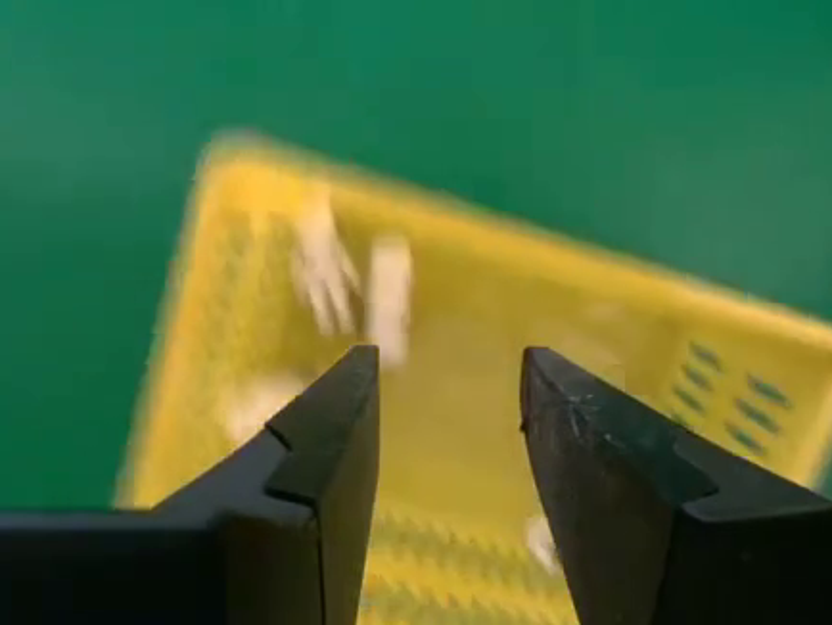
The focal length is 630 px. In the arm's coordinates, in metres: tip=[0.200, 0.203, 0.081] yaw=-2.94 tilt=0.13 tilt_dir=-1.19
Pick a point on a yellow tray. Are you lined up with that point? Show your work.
Yellow tray: pixel (643, 378)
Spot straight below the gripper: (447, 274)
Error right in the image ≈ 0.062 m
Error up in the image ≈ -0.032 m
Image right, in the arm's axes = (cos(yaw), sin(yaw)) = (cos(-2.94), sin(-2.94)) = (-0.980, -0.200)
Image up, in the arm's axes = (-sin(yaw), cos(yaw)) = (0.200, -0.980)
Move = error right * image right + error up * image up = 0.062 * (-0.980, -0.200) + (-0.032) * (0.200, -0.980) = (-0.067, 0.019) m
New position = tip + move = (0.200, 0.203) + (-0.067, 0.019) = (0.133, 0.222) m
Length of the move = sqrt((-0.067)^2 + 0.019^2) = 0.070 m
Lined up (within 0.02 m)? 0.070 >= 0.02, so no
